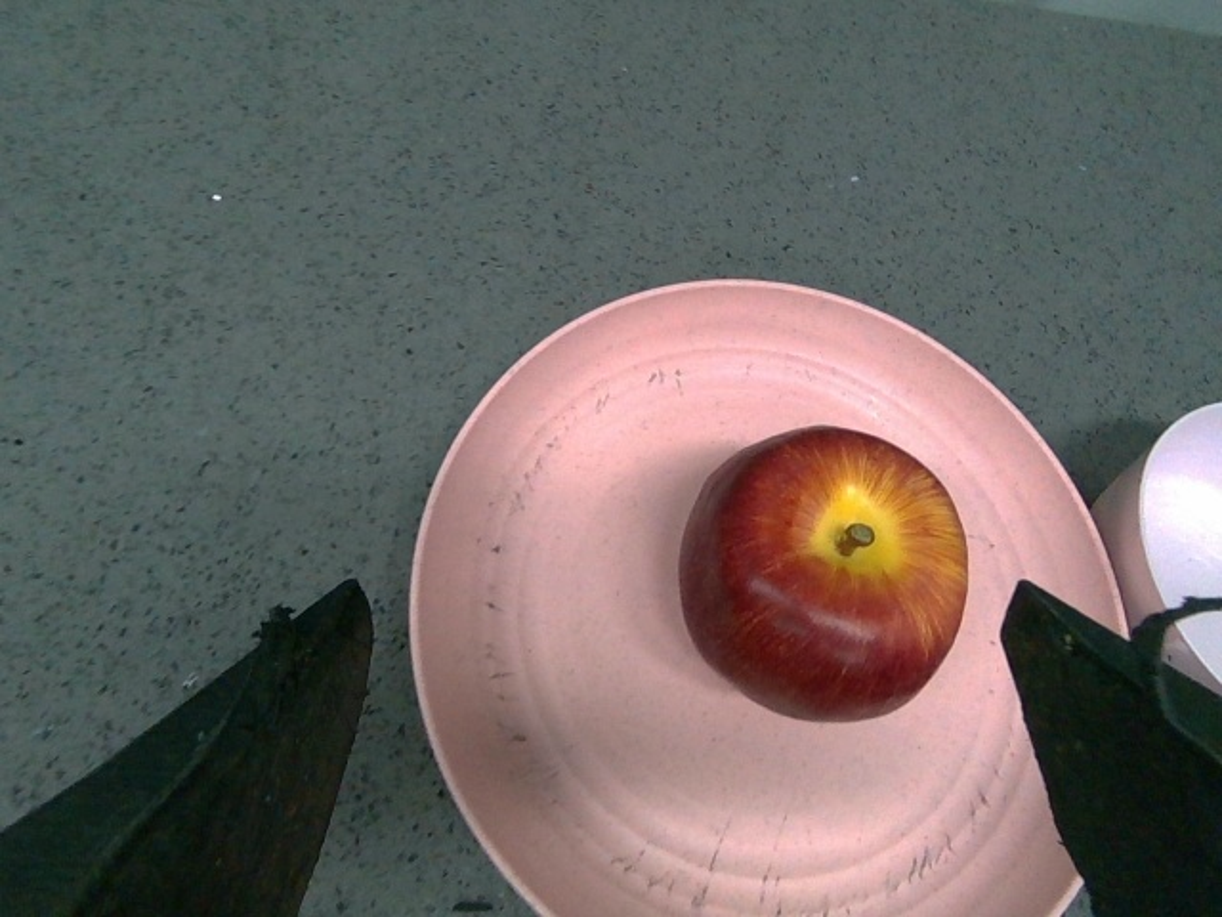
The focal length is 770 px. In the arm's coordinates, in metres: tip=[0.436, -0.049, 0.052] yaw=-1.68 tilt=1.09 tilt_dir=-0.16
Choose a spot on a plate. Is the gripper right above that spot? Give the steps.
Plate: pixel (625, 788)
Going straight down, the gripper lands at: (584, 790)
Gap right in the picture ≈ 0.012 m
Gap up in the picture ≈ 0.001 m
Picture right, in the arm's axes = (cos(yaw), sin(yaw)) = (cos(-1.68), sin(-1.68)) = (-0.109, -0.994)
Picture up, in the arm's axes = (-sin(yaw), cos(yaw)) = (0.994, -0.109)
Move = gap right × picture right + gap up × picture up = 0.012 × (-0.109, -0.994) + 0.001 × (0.994, -0.109) = (0.000, -0.012) m
Target = tip + move = (0.436, -0.049) + (0.000, -0.012) = (0.436, -0.061) m
Distance to move = √(0.000² + (-0.012)²) = 0.012 m
Lined up (within 0.02 m)? 0.012 < 0.02, so yes
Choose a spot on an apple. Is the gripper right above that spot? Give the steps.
Apple: pixel (825, 543)
Going straight down, the gripper lands at: (584, 790)
Gap right in the picture ≈ 0.051 m
Gap up in the picture ≈ 0.047 m
Picture right, in the arm's axes = (cos(yaw), sin(yaw)) = (cos(-1.68), sin(-1.68)) = (-0.109, -0.994)
Picture up, in the arm's axes = (-sin(yaw), cos(yaw)) = (0.994, -0.109)
Move = gap right × picture right + gap up × picture up = 0.051 × (-0.109, -0.994) + 0.047 × (0.994, -0.109) = (0.041, -0.056) m
Target = tip + move = (0.436, -0.049) + (0.041, -0.056) = (0.477, -0.105) m
Distance to move = √(0.041² + (-0.056)²) = 0.069 m
Lined up (within 0.02 m)? 0.069 ≥ 0.02, so no
